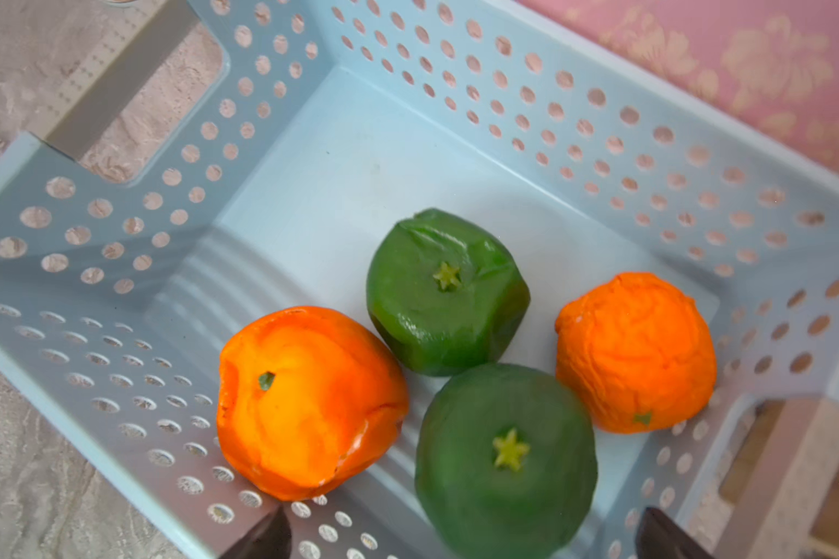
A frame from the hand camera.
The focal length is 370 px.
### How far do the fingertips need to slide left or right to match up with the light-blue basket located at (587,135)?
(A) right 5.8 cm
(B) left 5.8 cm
A

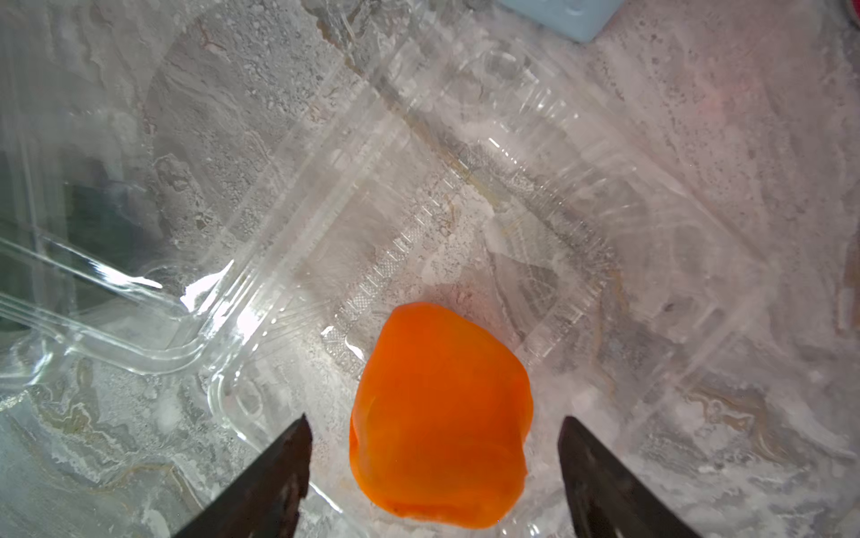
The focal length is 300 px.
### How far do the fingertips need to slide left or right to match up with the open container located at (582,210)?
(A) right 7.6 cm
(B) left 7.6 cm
A

